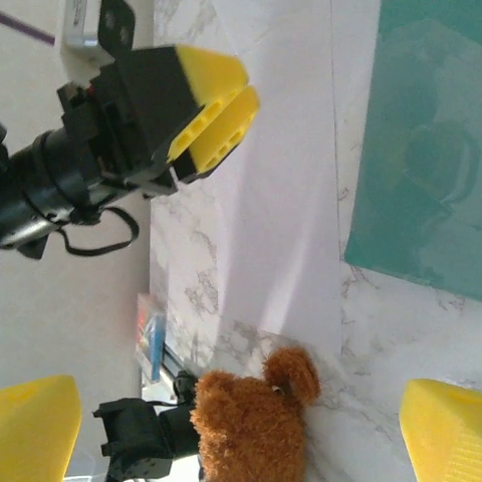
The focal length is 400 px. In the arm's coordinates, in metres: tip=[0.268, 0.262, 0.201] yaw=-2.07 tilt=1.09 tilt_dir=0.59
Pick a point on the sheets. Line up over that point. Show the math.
Sheets: pixel (288, 202)
Where the gripper would land: right of the picture
Error right in the picture ≈ -0.219 m
Error up in the picture ≈ 0.073 m
Picture right, in the arm's axes = (cos(yaw), sin(yaw)) = (cos(-2.07), sin(-2.07)) = (-0.479, -0.878)
Picture up, in the arm's axes = (-sin(yaw), cos(yaw)) = (0.878, -0.479)
Move = error right · picture right + error up · picture up = -0.219 · (-0.479, -0.878) + 0.073 · (0.878, -0.479) = (0.169, 0.157) m
New position = tip + move = (0.268, 0.262) + (0.169, 0.157) = (0.437, 0.419) m
Distance to move = √(0.169² + 0.157²) = 0.231 m
Already lined up (within 0.02 m)? 0.231 ≥ 0.02, so no
